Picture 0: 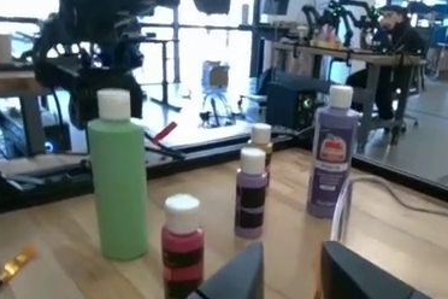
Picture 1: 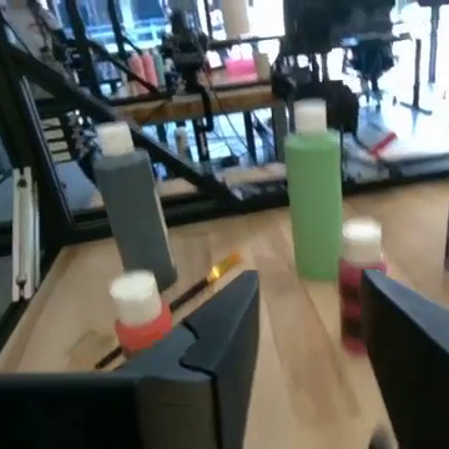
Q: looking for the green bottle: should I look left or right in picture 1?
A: right
